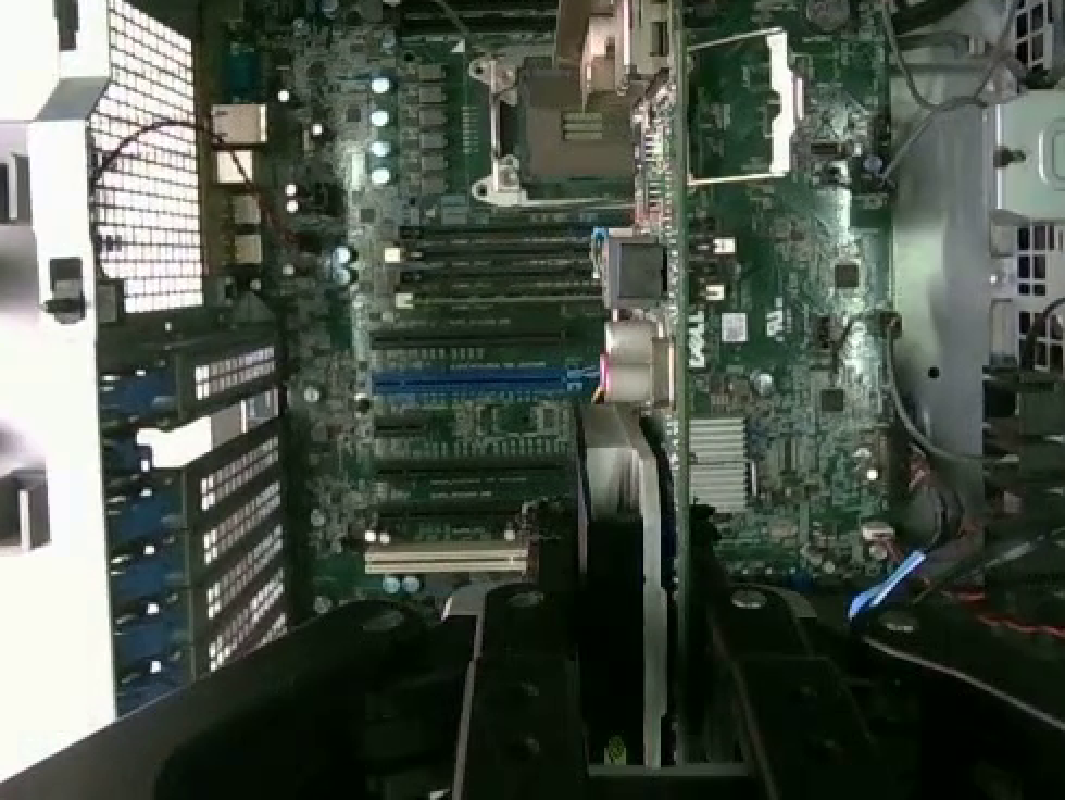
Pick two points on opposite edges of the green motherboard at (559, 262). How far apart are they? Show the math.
Physical size ≈ 29.5 cm
Endpoints: (252, 275), (888, 250)
Apparent size = √((888 - 252)² + (275 - 250)²) = 636 px
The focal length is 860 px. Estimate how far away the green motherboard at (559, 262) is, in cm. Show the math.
Depth = focal length × physical size / apparent size = 860 × 29.5 / 636 = 39.9 cm
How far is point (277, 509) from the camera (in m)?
0.39
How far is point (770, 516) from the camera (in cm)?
40.1
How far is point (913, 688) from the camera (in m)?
0.10
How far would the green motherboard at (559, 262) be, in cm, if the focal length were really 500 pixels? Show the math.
Depth = focal length × physical size / apparent size = 500 × 29.5 / 636 = 23.2 cm
